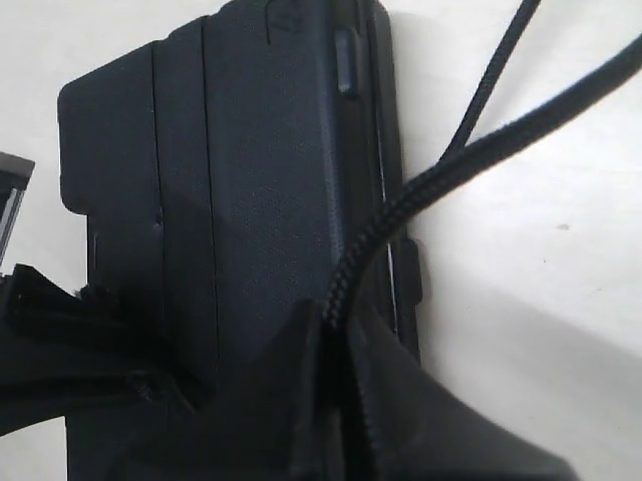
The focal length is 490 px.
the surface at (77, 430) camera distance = 25.2 centimetres
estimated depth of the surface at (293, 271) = 18.1 centimetres
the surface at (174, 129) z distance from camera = 22.2 centimetres
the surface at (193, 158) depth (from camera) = 21.4 centimetres
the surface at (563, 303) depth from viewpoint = 17.6 centimetres
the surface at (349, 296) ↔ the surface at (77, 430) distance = 21.7 centimetres
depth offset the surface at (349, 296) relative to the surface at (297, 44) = -8.1 centimetres
